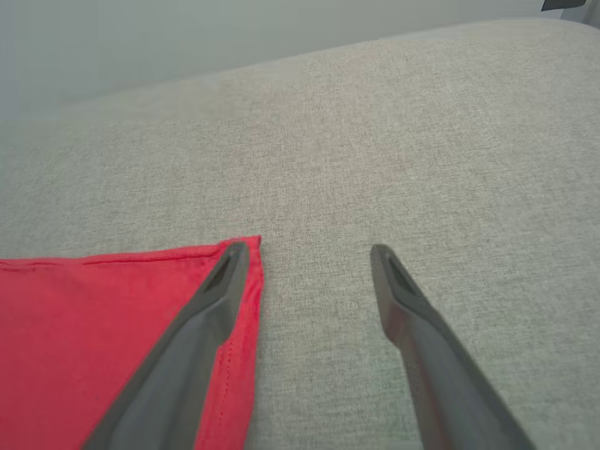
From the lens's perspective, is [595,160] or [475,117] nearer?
[595,160]

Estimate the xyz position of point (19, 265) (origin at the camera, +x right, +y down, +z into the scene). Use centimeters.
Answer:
(-17.2, 2.5, 18.1)

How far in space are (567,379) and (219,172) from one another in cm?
20.8

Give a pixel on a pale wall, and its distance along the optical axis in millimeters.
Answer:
[148, 38], 480 millimeters

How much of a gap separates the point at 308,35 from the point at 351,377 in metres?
0.505

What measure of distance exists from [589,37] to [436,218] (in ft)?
0.888

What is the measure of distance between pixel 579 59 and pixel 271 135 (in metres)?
0.257

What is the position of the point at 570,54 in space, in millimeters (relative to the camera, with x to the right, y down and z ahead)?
(224, -141, 243)

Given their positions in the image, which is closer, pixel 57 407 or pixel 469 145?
pixel 57 407

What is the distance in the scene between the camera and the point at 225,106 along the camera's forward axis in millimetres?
262

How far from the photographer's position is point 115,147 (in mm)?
248

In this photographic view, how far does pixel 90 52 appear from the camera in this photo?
1.626ft

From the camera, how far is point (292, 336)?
141mm

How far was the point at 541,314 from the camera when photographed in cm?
13.1

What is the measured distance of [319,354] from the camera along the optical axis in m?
0.135

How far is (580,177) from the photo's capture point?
167 millimetres

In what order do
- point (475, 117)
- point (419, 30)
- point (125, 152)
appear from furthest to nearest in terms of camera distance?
point (419, 30)
point (125, 152)
point (475, 117)

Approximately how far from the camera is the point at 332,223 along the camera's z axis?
0.562 ft
